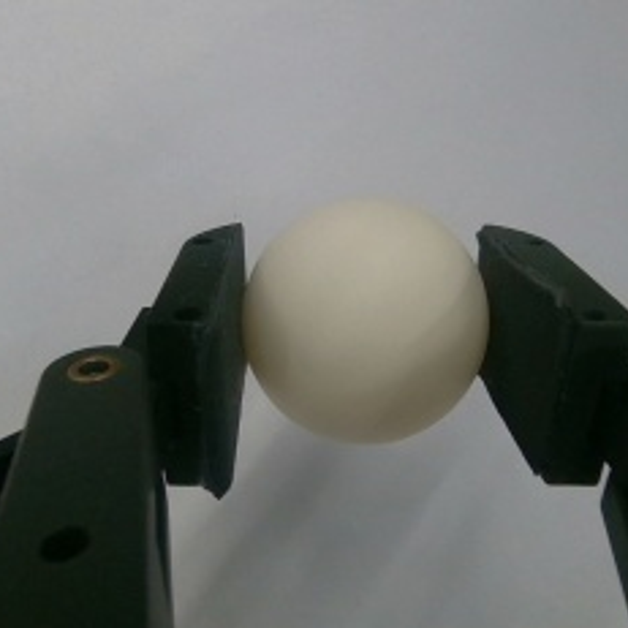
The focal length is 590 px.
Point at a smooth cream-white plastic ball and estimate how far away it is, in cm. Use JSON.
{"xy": [365, 300], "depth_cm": 8.9}
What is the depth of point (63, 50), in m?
0.202
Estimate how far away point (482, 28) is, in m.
0.239
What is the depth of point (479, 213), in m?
0.195
